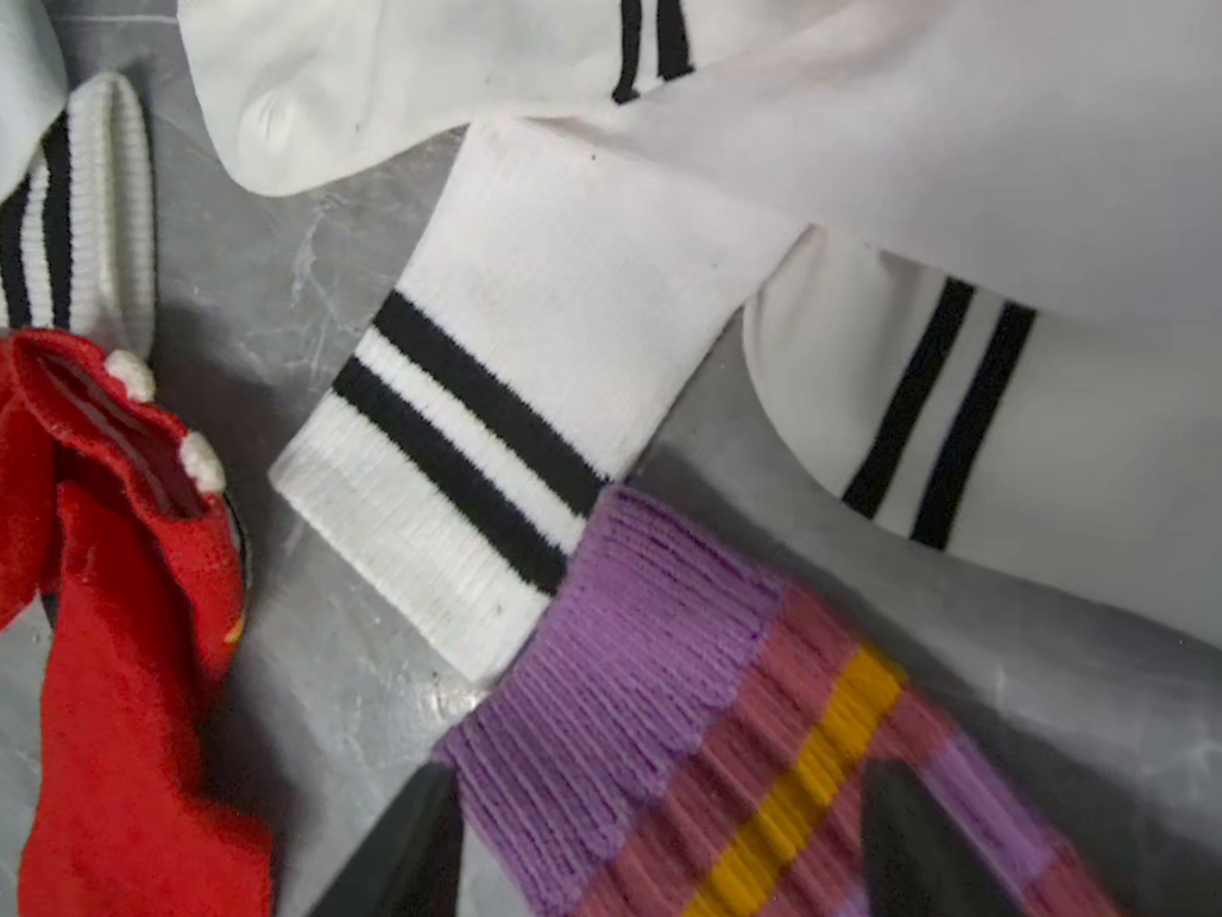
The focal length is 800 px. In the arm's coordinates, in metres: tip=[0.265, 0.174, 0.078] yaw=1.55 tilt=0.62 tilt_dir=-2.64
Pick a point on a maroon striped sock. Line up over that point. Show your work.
Maroon striped sock: pixel (711, 792)
Spot straight below the gripper: (753, 650)
Error right in the picture ≈ -0.006 m
Error up in the picture ≈ -0.024 m
Picture right, in the arm's axes = (cos(yaw), sin(yaw)) = (cos(1.55), sin(1.55)) = (0.021, 1.000)
Picture up, in the arm's axes = (-sin(yaw), cos(yaw)) = (-1.000, 0.021)
Move = error right × picture right + error up × picture up = -0.006 × (0.021, 1.000) + (-0.024) × (-1.000, 0.021) = (0.024, -0.007) m
New position = tip + move = (0.265, 0.174) + (0.024, -0.007) = (0.289, 0.167) m
Length of the move = √(0.024² + (-0.007)²) = 0.025 m
Lined up to begin with (within 0.02 m)? 0.025 ≥ 0.02, so no
